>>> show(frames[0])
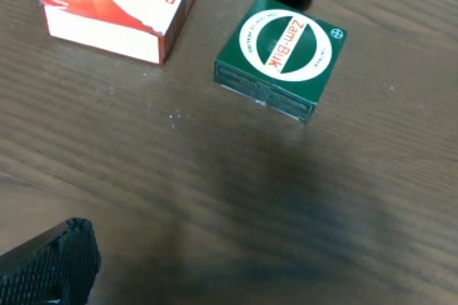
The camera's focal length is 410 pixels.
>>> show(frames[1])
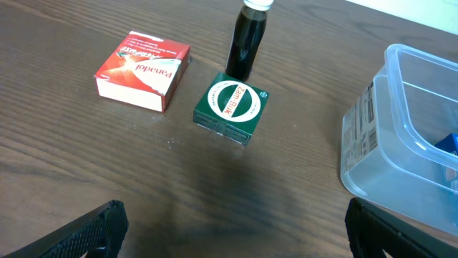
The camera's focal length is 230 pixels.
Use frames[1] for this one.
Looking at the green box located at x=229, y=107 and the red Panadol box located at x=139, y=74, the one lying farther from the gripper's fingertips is the red Panadol box.
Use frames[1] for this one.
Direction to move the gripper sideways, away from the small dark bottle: left.
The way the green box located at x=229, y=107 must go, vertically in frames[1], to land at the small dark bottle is up.
